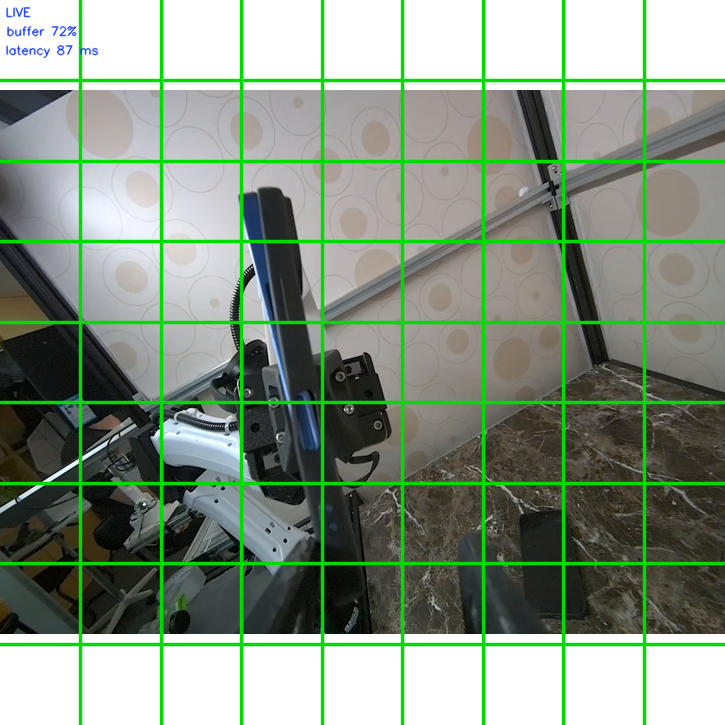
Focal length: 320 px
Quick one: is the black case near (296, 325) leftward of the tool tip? Yes.
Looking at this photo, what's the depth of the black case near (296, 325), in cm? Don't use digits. Ten centimetres.
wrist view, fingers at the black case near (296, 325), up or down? Up.
